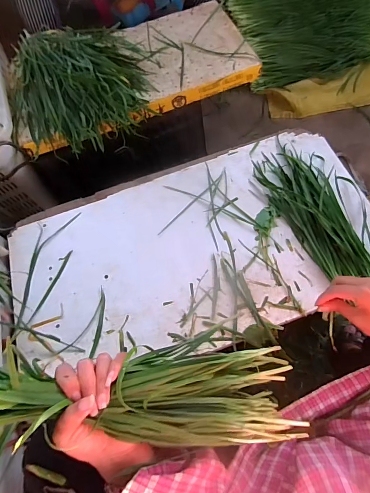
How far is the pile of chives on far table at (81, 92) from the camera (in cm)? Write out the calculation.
Endpoints: (9, 88), (150, 88)
Real size: about 35.4 cm
Size in the image = 150 - 9 = 141 px
Focal length: about 330 px
Depth = focal length * real size / size in the image = 330 * 35.4 / 141 = 82.9 cm
